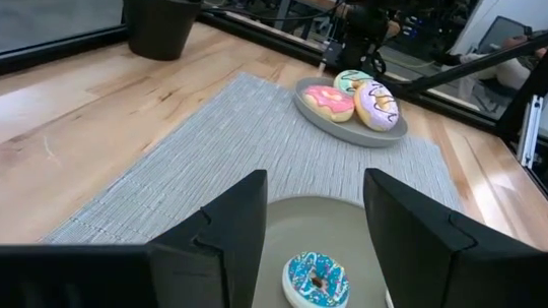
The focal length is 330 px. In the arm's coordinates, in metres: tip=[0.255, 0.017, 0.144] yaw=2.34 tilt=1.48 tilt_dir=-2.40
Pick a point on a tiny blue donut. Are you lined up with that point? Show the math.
Tiny blue donut: pixel (314, 276)
Where the gripper would land if lowered vertically: below the image
Gap right in the image ~ 0.050 m
Gap up in the image ~ 0.077 m
Image right, in the arm's axes = (cos(yaw), sin(yaw)) = (cos(2.34), sin(2.34)) = (-0.696, 0.718)
Image up, in the arm's axes = (-sin(yaw), cos(yaw)) = (-0.718, -0.696)
Move = gap right * image right + gap up * image up = 0.050 * (-0.696, 0.718) + 0.077 * (-0.718, -0.696) = (-0.090, -0.018) m
New position = tip + move = (0.255, 0.017) + (-0.090, -0.018) = (0.165, -0.001) m
Distance to move = sqrt((-0.090)**2 + (-0.018)**2) = 0.092 m
Lined up (within 0.02 m)? 0.092 >= 0.02, so no
